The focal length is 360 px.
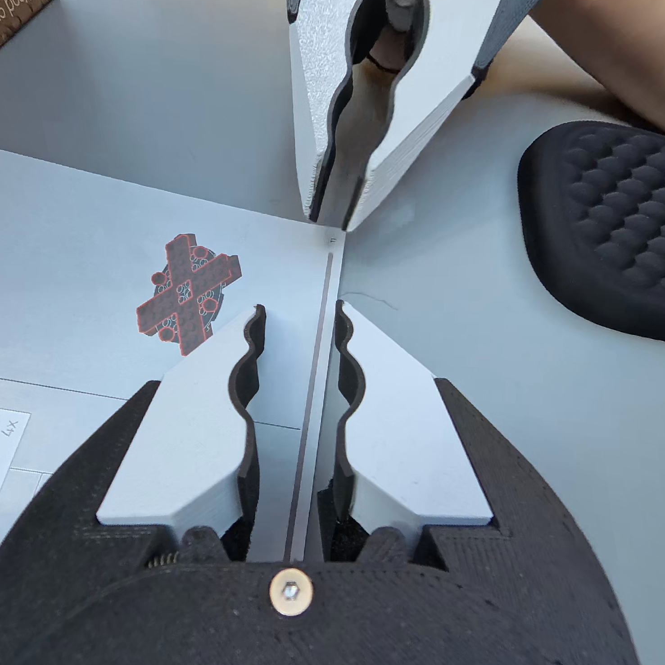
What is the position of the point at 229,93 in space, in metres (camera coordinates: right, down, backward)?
(-0.056, -0.126, -0.190)

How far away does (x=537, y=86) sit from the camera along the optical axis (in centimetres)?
25.4

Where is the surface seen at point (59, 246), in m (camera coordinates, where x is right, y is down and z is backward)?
(-0.115, -0.036, -0.142)

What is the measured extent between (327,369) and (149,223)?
0.102 meters

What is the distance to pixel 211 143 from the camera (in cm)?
17.7

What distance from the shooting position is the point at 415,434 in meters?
0.080

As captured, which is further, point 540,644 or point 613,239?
point 613,239

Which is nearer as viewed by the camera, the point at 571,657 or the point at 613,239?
the point at 571,657

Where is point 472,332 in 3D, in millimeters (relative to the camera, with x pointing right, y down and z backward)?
(64, 0, -180)

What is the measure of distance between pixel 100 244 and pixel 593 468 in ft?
0.778

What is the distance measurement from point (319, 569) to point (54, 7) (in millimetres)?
281

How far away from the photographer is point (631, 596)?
15.6 centimetres

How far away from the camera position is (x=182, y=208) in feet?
0.531

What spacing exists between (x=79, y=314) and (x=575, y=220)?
0.233 metres

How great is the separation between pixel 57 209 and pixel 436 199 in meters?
0.182

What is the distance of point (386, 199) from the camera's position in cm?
19.3

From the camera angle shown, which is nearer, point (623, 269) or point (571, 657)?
point (571, 657)

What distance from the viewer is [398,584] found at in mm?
51

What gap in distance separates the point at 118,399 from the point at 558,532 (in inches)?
5.37

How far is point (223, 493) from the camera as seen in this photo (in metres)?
0.066

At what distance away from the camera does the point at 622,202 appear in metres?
0.205
